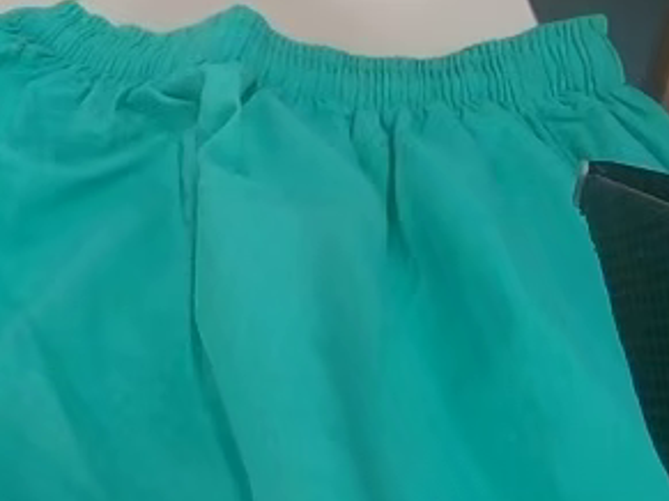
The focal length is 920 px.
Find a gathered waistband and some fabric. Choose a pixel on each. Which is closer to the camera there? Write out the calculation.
Gathered waistband: pixel (562, 58), depth ≈ 27.8 cm
Fabric: pixel (286, 396), depth ≈ 21.0 cm
Comparison: 21.0 < 27.8
Closer to the camera: fabric
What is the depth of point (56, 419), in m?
0.23
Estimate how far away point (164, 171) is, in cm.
27.8
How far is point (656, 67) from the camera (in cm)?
97.4
